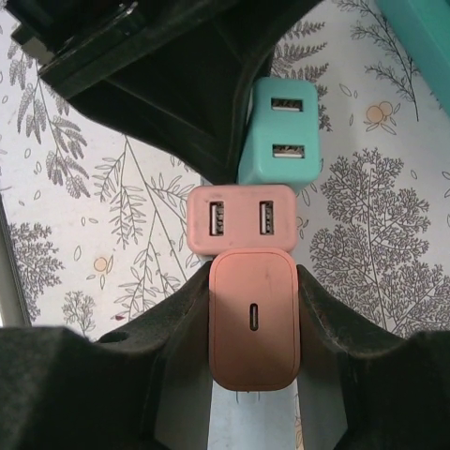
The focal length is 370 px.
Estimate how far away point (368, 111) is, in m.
0.21
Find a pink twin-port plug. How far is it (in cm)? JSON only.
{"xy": [241, 218], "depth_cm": 13.2}
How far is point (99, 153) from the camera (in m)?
0.21
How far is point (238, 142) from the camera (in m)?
0.14
